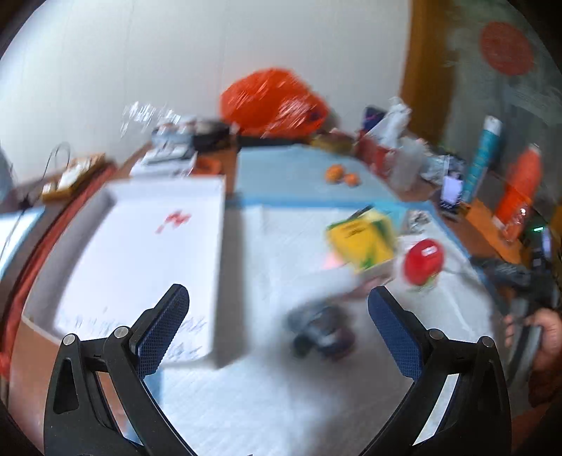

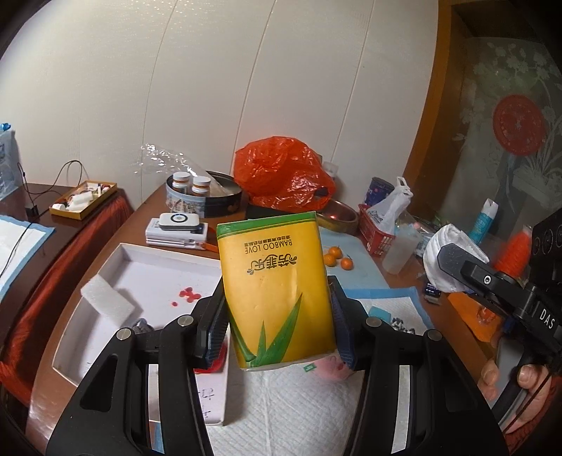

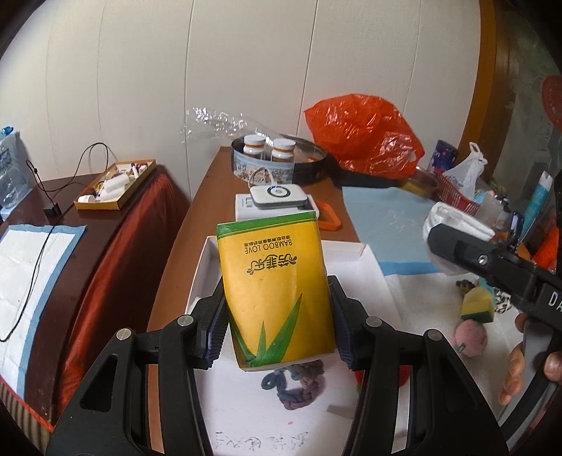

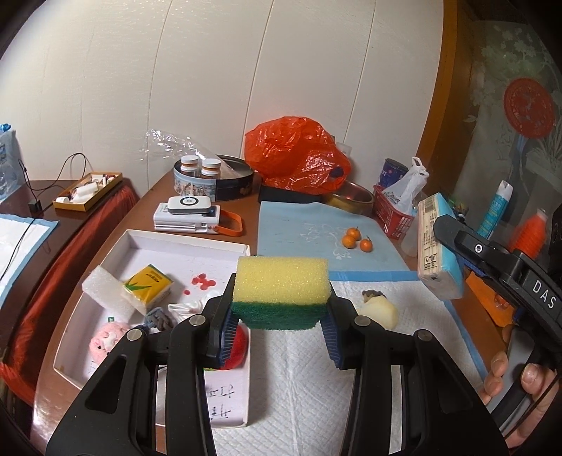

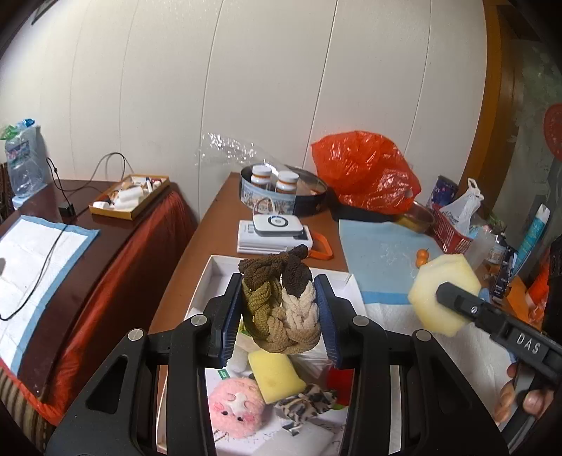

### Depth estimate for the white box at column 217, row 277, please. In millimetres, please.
~356 mm.

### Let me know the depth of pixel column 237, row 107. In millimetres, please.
~646 mm.

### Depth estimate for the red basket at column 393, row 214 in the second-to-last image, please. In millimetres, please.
~574 mm.

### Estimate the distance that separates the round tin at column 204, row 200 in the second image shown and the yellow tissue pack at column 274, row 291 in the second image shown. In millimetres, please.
~537 mm.

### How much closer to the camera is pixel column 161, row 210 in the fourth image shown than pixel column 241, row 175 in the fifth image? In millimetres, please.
172 mm.

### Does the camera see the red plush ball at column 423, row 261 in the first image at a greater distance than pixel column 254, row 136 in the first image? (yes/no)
No.

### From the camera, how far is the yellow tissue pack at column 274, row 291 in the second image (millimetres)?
~91 mm.

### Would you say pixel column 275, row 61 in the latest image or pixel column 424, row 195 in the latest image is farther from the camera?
Pixel column 424, row 195 in the latest image.

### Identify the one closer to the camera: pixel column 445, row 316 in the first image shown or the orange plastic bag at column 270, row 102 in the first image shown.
Pixel column 445, row 316 in the first image shown.

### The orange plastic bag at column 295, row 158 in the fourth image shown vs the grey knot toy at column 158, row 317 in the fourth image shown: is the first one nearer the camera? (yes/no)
No.

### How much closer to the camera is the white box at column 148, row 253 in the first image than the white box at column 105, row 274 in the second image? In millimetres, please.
52 mm.

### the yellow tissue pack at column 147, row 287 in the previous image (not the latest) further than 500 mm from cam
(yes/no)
No.

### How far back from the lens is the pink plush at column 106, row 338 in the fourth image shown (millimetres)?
~172 mm.

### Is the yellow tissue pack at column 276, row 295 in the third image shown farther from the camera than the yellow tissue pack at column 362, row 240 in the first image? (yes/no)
No.

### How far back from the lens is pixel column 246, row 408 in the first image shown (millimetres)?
~133 mm.

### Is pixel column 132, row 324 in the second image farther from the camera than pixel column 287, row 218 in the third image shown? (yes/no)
Yes.

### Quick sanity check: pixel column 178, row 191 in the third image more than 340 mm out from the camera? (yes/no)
Yes.

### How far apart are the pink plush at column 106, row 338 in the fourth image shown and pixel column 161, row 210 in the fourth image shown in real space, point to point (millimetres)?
~307 mm.

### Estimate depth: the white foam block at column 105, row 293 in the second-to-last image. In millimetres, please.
~224 mm.

